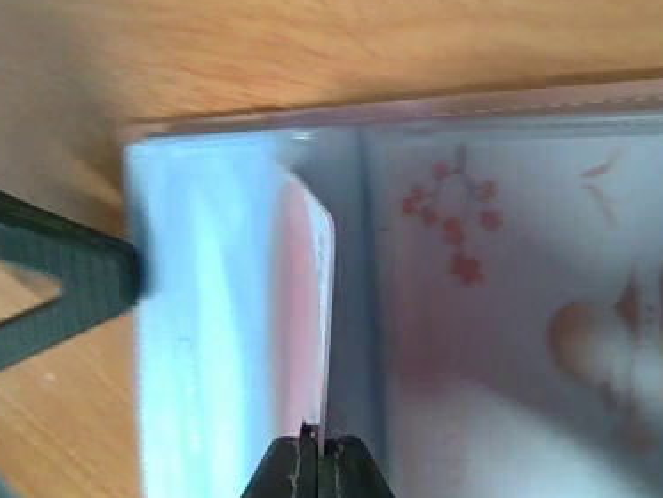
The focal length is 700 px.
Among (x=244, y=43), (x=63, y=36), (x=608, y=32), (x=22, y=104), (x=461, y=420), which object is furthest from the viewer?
(x=22, y=104)

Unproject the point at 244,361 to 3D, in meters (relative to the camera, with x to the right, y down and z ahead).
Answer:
(-0.018, 0.023, 0.145)

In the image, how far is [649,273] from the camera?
3.75 inches

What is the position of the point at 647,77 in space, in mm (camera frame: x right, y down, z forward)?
(43, -23, 94)

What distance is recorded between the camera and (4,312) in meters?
0.260

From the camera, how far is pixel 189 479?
0.537 feet

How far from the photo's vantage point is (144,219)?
0.163m

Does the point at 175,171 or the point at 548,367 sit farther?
the point at 175,171

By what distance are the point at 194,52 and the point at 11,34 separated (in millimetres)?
98

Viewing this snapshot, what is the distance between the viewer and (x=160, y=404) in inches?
6.59

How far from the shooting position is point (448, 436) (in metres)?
0.121

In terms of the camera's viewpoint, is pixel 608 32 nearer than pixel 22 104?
Yes

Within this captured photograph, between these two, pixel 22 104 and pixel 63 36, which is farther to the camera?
pixel 22 104

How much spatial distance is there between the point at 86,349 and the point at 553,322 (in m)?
0.159

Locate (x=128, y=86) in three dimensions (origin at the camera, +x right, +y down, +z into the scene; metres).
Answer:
(-0.053, -0.042, 0.179)

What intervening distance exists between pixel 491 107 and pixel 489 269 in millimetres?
26

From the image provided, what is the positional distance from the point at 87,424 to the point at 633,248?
7.34 inches

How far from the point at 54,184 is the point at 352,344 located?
0.131m

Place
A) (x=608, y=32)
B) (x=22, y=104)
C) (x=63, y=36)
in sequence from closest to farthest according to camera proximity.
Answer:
(x=608, y=32), (x=63, y=36), (x=22, y=104)

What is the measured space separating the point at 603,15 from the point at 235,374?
9.7cm

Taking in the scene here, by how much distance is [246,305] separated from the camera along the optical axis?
142 millimetres

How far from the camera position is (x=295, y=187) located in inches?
5.00

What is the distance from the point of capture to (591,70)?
0.099 metres
